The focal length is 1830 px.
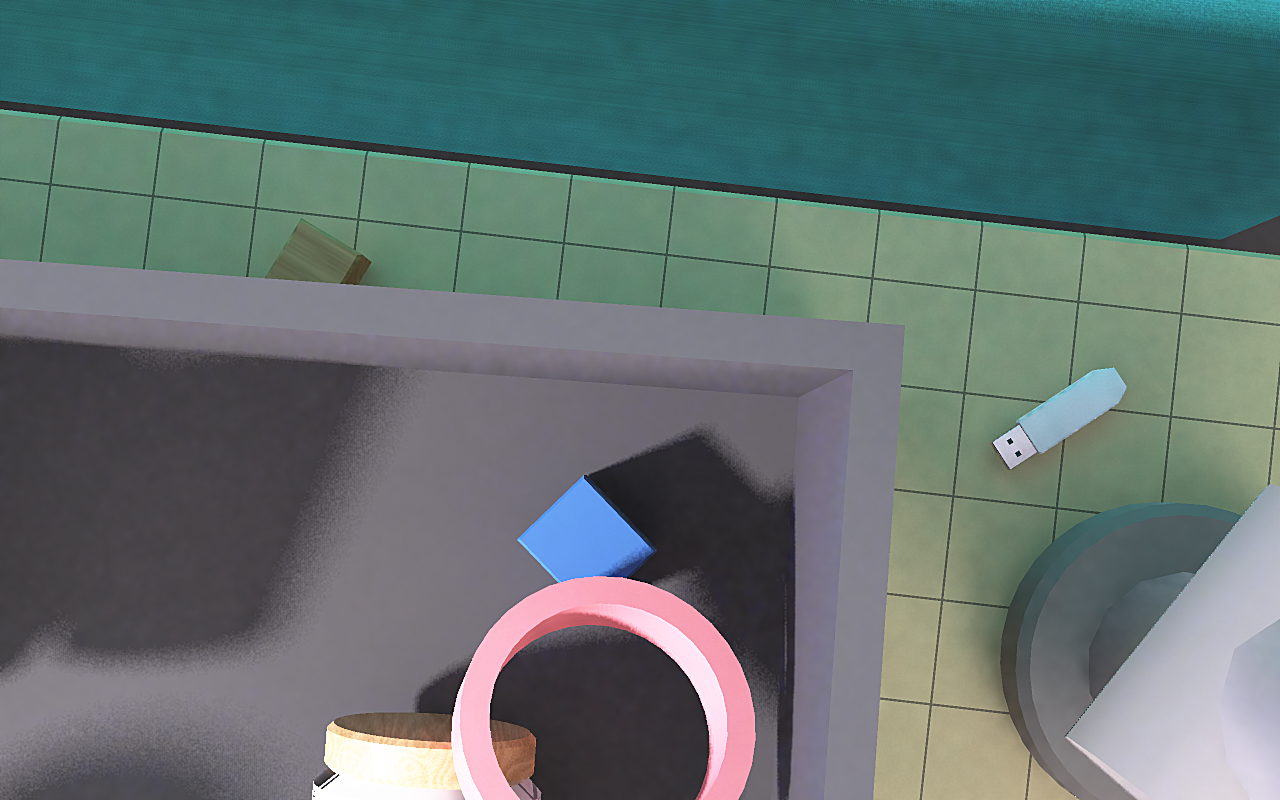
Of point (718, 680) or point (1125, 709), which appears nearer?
point (1125, 709)

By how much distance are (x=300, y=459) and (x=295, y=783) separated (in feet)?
0.380

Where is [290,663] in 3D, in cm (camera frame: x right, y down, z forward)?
(-12.5, 9.4, 65.5)

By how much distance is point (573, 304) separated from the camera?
494 millimetres

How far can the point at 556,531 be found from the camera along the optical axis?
621 mm

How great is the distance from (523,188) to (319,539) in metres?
0.147

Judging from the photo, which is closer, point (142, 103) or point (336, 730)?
point (336, 730)

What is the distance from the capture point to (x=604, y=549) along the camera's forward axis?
62.1 cm

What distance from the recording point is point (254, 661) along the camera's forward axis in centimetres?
65.5

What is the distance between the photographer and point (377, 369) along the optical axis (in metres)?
0.660

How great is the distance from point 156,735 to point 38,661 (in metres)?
0.050

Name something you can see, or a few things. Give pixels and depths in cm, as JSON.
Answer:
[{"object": "block", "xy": [587, 537], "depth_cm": 62.1}, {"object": "plug", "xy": [1060, 416], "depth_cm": 65.5}]

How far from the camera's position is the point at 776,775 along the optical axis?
2.092ft

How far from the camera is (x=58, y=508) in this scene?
658 mm

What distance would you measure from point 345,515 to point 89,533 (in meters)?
0.092

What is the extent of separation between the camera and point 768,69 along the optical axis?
3.114 ft

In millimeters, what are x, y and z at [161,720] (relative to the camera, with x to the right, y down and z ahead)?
(-171, 115, 655)

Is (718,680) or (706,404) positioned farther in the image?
(706,404)
